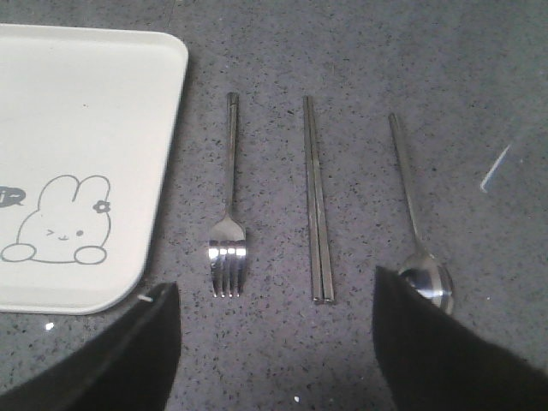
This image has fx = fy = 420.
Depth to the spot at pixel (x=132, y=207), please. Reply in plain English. Along the camera's viewing axis, the spot at pixel (x=132, y=207) is 29.8 centimeters out.
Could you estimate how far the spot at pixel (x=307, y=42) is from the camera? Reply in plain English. The depth of the spot at pixel (x=307, y=42) is 41.7 centimeters.
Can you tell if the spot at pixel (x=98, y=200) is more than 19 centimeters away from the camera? yes
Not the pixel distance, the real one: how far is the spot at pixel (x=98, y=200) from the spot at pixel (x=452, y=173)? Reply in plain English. Going straight from the spot at pixel (x=98, y=200) to the spot at pixel (x=452, y=173) covers 26.6 centimeters.
